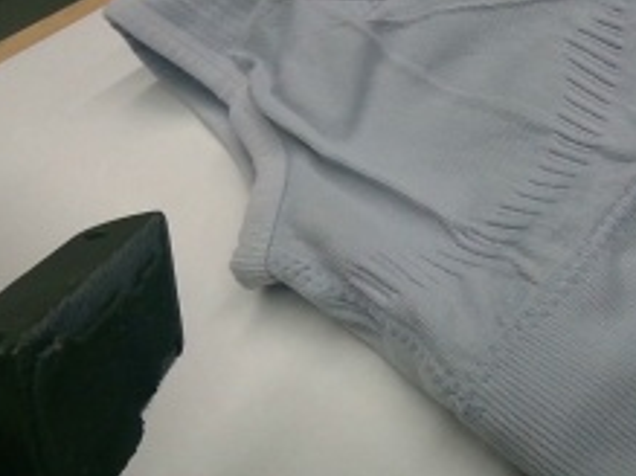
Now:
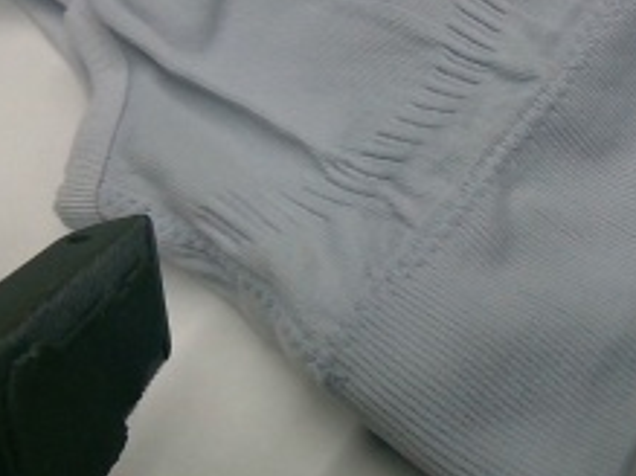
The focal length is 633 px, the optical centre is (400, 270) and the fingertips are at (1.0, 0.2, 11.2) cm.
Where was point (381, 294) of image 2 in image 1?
[512, 339]
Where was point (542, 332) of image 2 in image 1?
out of view
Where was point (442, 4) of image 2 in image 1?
[553, 97]
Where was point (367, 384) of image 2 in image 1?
[502, 414]
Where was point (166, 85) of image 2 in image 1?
[319, 167]
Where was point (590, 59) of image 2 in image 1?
out of view
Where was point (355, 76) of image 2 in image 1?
[479, 159]
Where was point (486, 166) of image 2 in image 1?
[598, 234]
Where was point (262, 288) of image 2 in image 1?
[408, 334]
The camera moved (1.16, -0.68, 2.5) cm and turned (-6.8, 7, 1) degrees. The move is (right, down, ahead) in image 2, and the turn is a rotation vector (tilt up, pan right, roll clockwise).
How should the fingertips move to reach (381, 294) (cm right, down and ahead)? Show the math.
Match in image 1: (512, 339)
Lens distortion: small
Corrected for the turn = (512, 339) rotated by (6.8, -7, -1) degrees = (434, 262)
Shift in x = 434 − 381 = 53 px
Pixels from centre = 434 − 400 = 34 px
Depth = (focal length × move right − pixels from centre × move ahead) ÷ shift = (633 × 1.16 − 34 × 2.5) ÷ 53 = (734.28 − 85) ÷ 53 = 649.28 ÷ 53 = 12.3 cm
Right of the camera = (x − centre x) × depth ÷ focal length = (381 − 400) × 12.3 ÷ 633 = -0.4 cm
Down from the camera = (y − centre y) × depth ÷ focal length = (294 − 270) × 12.3 ÷ 633 = 0.5 cm
Offset = (right, down, depth) − fingertips = (-0.4, 0.5, 12.3) − (1.0, 0.2, 11.2) = (-1.4, 0.3, 1.1) cm
Would the fingertips close on that exact spot? maybe
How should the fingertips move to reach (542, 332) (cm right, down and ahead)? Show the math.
Match in image 1: out of view, so can't triangulate
Estimated depth ≈ 12.9 cm
Right of the camera = (x − centre x) × depth ÷ focal length = (542 − 400) × 12.9 ÷ 633 = 2.9 cm
Down from the camera = (y − centre y) × depth ÷ focal length = (332 − 270) × 12.9 ÷ 633 = 1.3 cm
Offset = (right, down, depth) − fingertips = (2.9, 1.3, 12.9) − (1.0, 0.2, 11.2) = (1.9, 1.1, 1.7) cm
Would the fingertips close on that exact spot? maybe
